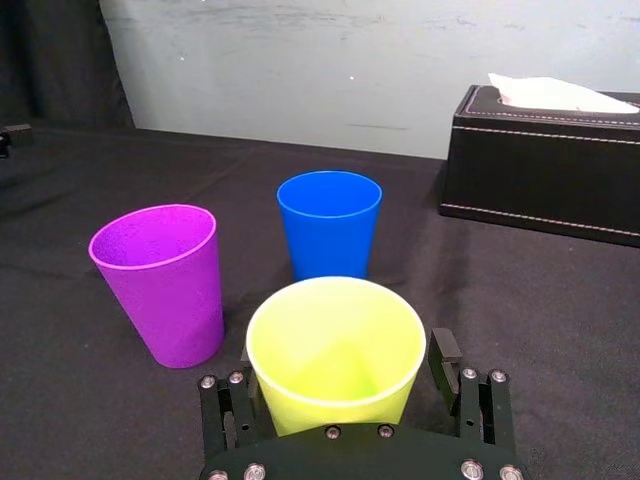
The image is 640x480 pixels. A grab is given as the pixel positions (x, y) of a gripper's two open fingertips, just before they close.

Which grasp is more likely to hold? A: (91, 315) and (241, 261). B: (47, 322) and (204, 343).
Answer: A

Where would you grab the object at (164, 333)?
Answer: [[85, 302], [241, 256]]

